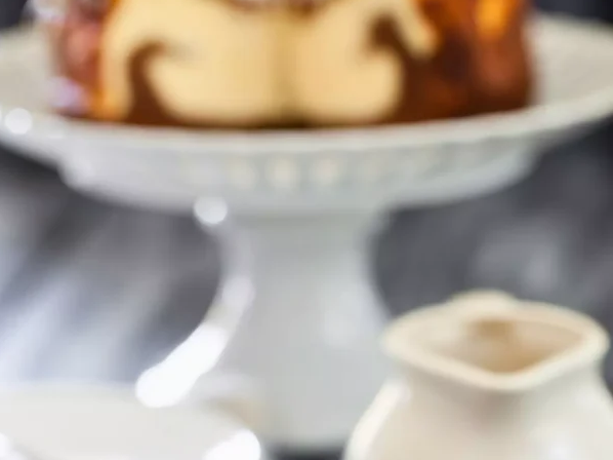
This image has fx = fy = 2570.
1. In this picture, how far from the camera is the whole cheesecake in cm? Round it.
108
2. How far from the camera would you say the point at (275,182) is in cm? Round it.
101
3. Give the depth of the point at (410,241) relative to the camera. (Unit: cm) Round it.
139
